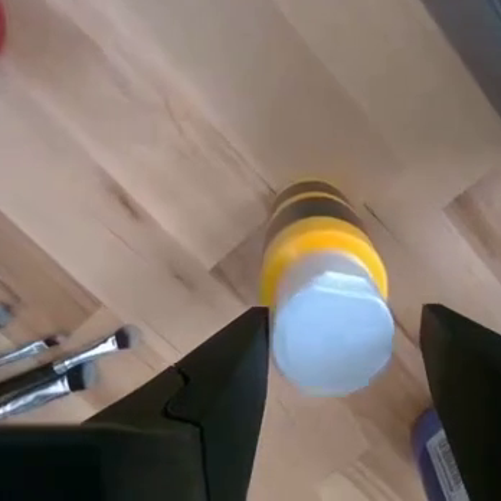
**how far left-right is the white cap seen at (x=328, y=321) relative to the hand**
0.6 cm to the left

